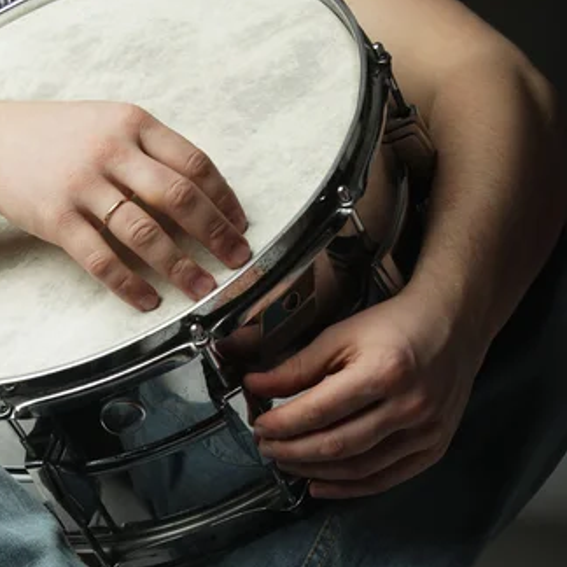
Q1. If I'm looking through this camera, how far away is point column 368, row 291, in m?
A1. That's 1.347 m.

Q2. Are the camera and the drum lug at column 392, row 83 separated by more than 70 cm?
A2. Yes.

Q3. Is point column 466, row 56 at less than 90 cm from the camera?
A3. No.

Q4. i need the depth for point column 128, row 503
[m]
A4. I'd say 1.368 m.

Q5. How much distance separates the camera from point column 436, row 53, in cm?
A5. The camera is 151.2 cm from point column 436, row 53.

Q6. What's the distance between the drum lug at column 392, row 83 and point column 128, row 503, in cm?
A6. About 32.4 cm.

